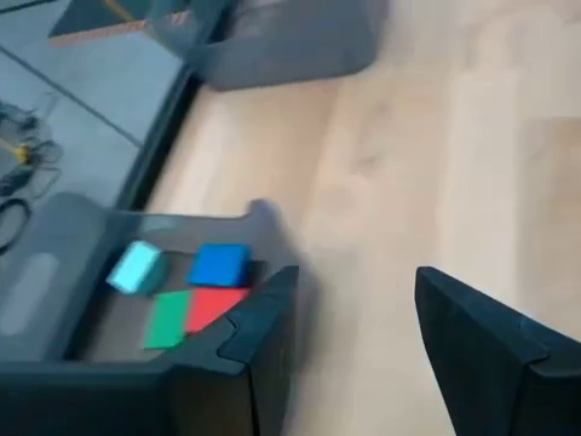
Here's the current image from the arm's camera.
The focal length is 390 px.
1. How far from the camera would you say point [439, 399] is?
20 cm, roughly.
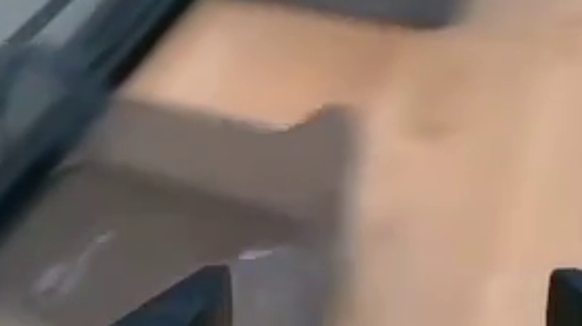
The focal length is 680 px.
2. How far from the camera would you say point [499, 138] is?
39 cm, roughly.
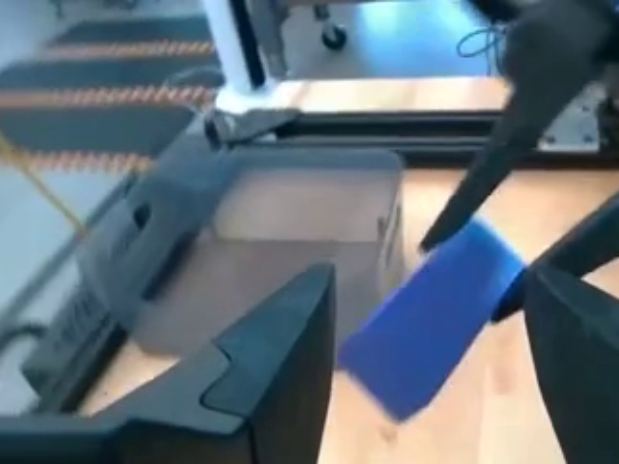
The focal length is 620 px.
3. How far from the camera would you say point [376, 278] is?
37 cm, roughly.
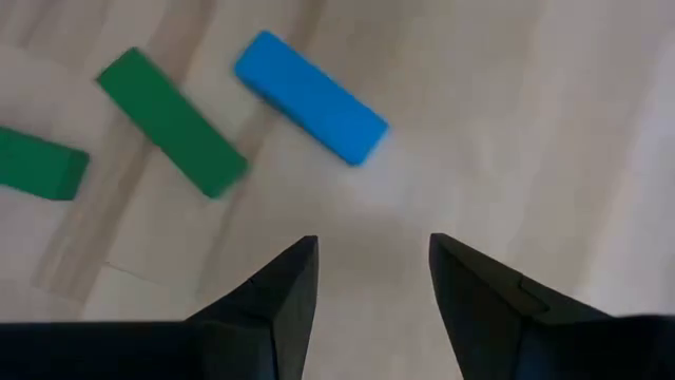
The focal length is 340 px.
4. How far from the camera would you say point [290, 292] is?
7 cm, roughly.
